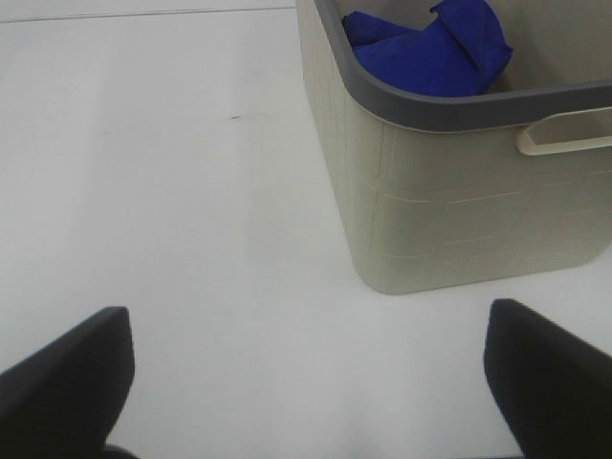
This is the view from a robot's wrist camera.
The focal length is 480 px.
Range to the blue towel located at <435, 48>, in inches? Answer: Around 17.4 in
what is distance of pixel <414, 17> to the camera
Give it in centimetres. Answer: Around 56.8 cm
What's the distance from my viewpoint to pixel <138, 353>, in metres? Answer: Around 0.373 m
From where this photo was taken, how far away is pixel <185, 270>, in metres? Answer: Around 0.419 m
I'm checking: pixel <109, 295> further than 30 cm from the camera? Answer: Yep
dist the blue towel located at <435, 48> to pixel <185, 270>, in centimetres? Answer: Around 30.3 cm
